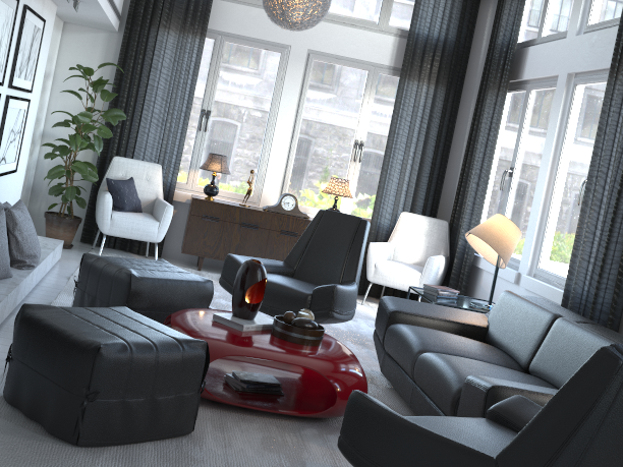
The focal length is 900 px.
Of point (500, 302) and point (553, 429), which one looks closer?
point (553, 429)

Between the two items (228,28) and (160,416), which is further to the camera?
(228,28)

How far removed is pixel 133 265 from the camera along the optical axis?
4.92 m

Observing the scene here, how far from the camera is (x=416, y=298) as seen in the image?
8.35 metres

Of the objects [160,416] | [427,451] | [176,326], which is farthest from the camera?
[176,326]

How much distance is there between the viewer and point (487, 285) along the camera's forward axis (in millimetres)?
7386

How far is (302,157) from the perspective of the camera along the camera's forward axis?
8.17 m

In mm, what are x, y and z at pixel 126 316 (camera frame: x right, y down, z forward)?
(-747, 338, 3636)

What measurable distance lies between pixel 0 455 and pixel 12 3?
9.53 feet

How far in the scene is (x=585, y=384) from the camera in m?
2.50

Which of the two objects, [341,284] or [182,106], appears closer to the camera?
[341,284]

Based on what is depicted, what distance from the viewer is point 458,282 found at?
25.3 ft

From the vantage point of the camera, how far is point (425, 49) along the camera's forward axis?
26.5 ft

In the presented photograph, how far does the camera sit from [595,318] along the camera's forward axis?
5346 millimetres

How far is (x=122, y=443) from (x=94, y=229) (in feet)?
15.8

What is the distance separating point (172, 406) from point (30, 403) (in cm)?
52

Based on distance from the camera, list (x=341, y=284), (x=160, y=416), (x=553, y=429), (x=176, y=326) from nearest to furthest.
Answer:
(x=553, y=429)
(x=160, y=416)
(x=176, y=326)
(x=341, y=284)

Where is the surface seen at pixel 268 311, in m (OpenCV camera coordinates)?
(-0.26, 0.47, 5.47)

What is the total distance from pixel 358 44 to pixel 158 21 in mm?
1816

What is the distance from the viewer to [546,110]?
22.9 feet

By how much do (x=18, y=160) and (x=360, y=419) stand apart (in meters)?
4.09

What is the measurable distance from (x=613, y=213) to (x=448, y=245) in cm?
272

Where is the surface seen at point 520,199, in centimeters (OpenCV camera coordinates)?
(162, -27, 717)
